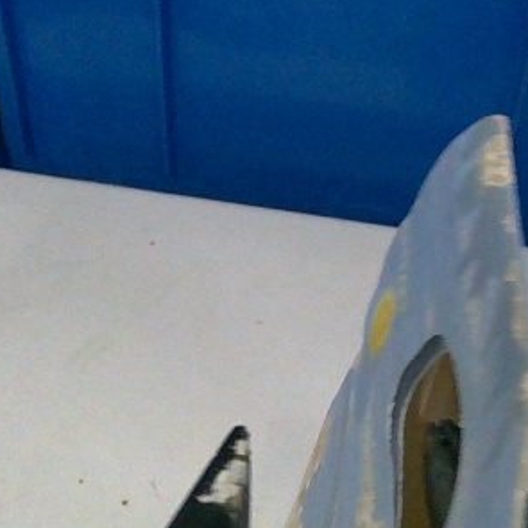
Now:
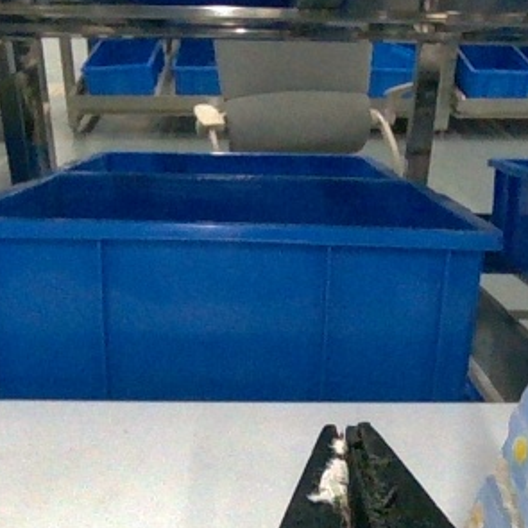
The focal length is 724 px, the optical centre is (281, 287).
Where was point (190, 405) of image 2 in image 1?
[265, 214]
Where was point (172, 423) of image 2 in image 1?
[230, 240]
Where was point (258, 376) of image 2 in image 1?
[394, 181]
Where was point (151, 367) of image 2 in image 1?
[233, 146]
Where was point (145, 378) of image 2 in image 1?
[225, 162]
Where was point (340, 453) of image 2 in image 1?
on the gripper
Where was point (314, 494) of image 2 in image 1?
on the gripper
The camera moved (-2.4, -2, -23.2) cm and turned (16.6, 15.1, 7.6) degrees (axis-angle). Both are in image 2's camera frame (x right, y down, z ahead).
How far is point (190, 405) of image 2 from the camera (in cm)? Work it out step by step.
Match in image 1: (265, 214)
Lens distortion: small
Corrected for the turn = (265, 214) rotated by (-16.6, -15.1, -7.6) degrees = (70, 444)
Disparity in x = 70 - 190 = -120 px
Pixels from centre = 70 - 281 = -211 px
Depth = (focal length * move right - pixels from centre * move ahead) / disparity = (724 * (-2.4) - (-211) * (-23.2)) / (-120) = (-1737.6 - 4895.2) / (-120) = -6632.8 / (-120) = 55.3 cm
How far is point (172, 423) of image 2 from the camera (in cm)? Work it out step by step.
Match in image 1: (230, 240)
Lens distortion: small
Corrected for the turn = (230, 240) rotated by (-16.6, -15.1, -7.6) degrees = (33, 478)
Disparity in x = 33 - 172 = -139 px
Pixels from centre = 33 - 281 = -248 px
Depth = (focal length * move right - pixels from centre * move ahead) / disparity = (724 * (-2.4) - (-248) * (-23.2)) / (-139) = (-1737.6 - 5753.6) / (-139) = -7491.2 / (-139) = 53.9 cm
